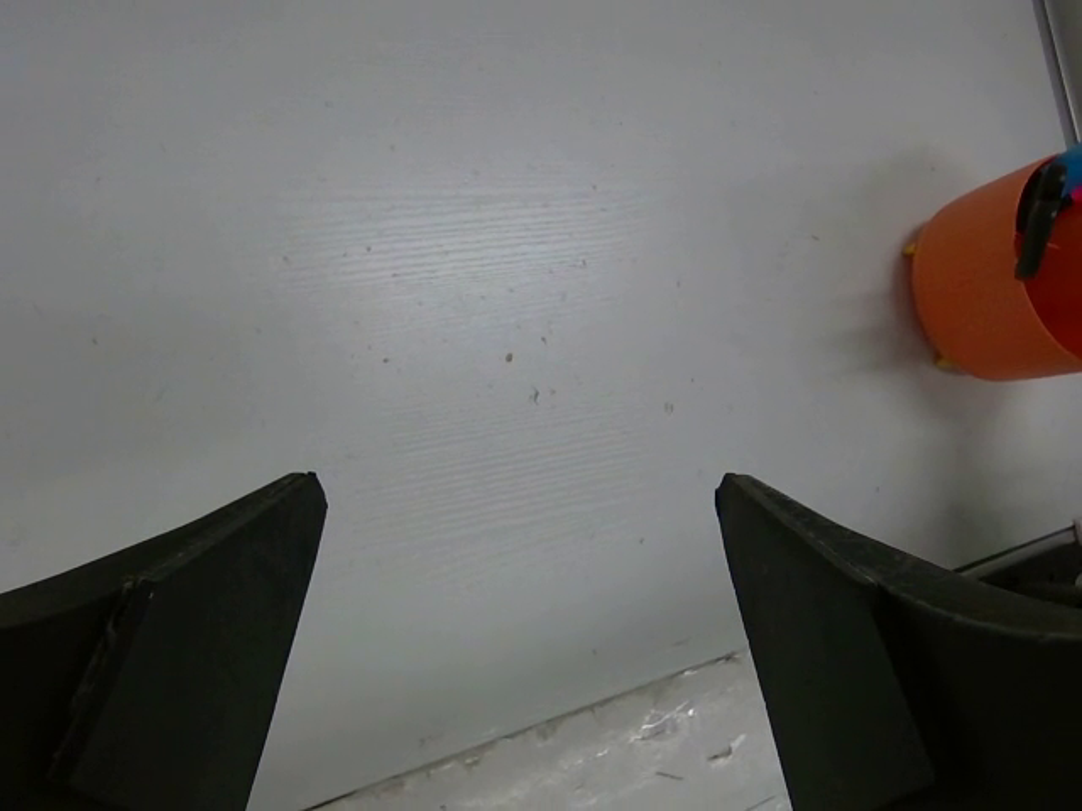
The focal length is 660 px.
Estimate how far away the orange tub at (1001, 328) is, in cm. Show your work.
Physical size ≈ 13.6 cm
Edge pixels: (996, 181), (996, 379)
Size in the image = 379 − 181 = 198 px
Depth = focal length × physical size ÷ size in the image = 660 × 13.6 ÷ 198 = 45.3 cm
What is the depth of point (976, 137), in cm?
55.2
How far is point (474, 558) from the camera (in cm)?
36.5
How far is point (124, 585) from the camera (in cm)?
8.4
